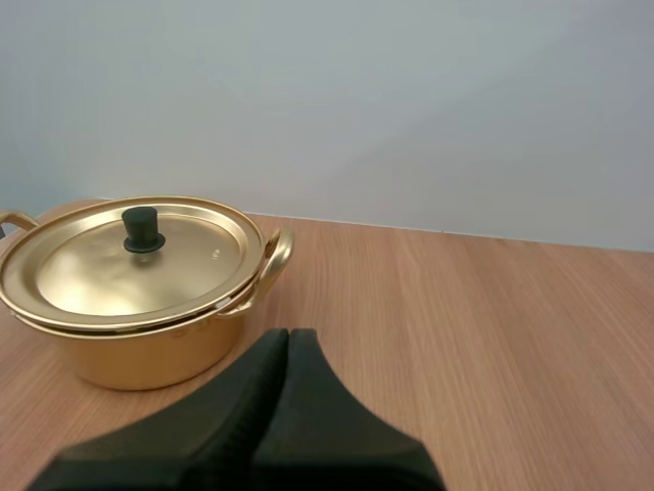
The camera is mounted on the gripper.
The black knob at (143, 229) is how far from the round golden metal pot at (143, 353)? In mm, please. 75 millimetres
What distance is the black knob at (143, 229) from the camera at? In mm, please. 245 millimetres
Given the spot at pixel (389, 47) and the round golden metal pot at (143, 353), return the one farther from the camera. the spot at pixel (389, 47)
